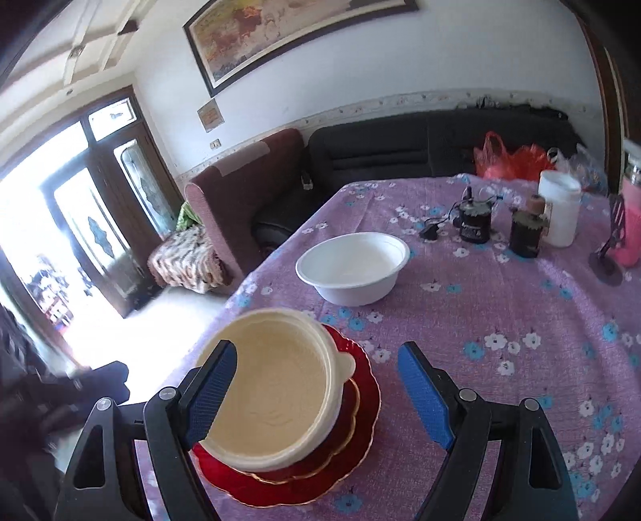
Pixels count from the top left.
[request] Is it the case that the spot at [301, 195] is closer to the camera than the spot at [317, 488]?
[reply] No.
[request] Camera-to-spot at [133, 210] range? Answer in a sentence.
[reply] The distance from the camera to the spot at [133, 210] comes out to 2298 mm.
[request] Could you work out the distance between the spot at [119, 236] and the spot at [318, 235]? Answer in a sentence.
[reply] The straight-line distance between the spot at [119, 236] and the spot at [318, 235] is 2925 mm.
[request] Find the distance between the spot at [301, 195] and the spot at [317, 488]. Answer in a sentence.
[reply] The spot at [301, 195] and the spot at [317, 488] are 1490 mm apart.
